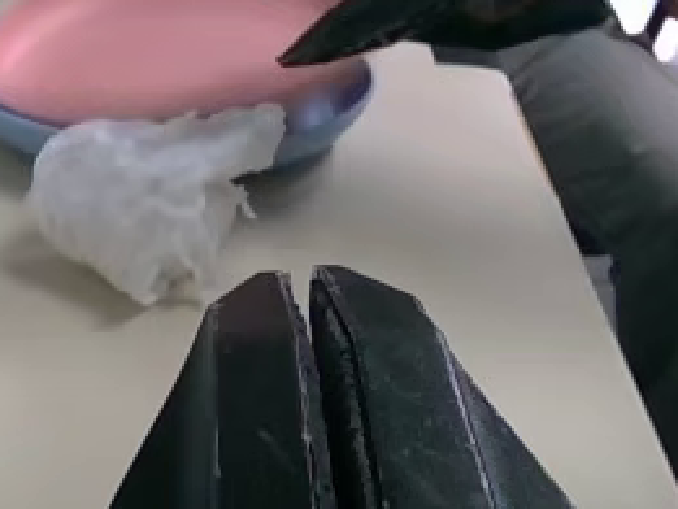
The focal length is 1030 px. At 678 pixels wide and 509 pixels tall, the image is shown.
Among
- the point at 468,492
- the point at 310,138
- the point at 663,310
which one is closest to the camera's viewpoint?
the point at 468,492

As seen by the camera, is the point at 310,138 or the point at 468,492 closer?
the point at 468,492

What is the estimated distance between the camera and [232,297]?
8.7 centimetres

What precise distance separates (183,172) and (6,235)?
3.05 inches

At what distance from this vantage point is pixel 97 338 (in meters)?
0.318

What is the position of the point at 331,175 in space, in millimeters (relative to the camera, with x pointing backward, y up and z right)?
(-435, 34, -4)

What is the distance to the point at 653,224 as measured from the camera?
91.7 centimetres

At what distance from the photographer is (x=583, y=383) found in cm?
33.6

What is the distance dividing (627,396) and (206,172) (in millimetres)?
150

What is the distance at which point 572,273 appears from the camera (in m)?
0.393

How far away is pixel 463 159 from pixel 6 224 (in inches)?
8.09

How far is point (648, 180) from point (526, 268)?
1.830 ft

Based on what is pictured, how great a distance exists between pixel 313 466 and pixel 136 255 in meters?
0.266

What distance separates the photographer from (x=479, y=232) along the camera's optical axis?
1.353 ft

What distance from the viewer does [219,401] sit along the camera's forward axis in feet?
0.235

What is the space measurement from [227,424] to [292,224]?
329mm

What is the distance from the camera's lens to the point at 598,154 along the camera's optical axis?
917 millimetres

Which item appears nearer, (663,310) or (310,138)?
(310,138)

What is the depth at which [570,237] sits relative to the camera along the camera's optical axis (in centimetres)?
41.8

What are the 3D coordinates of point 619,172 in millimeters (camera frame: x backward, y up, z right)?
(-915, 71, 237)

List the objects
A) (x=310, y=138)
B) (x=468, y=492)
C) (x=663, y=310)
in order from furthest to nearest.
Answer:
(x=663, y=310) → (x=310, y=138) → (x=468, y=492)

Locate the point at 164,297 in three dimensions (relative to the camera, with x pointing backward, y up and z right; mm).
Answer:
(-342, -14, -59)
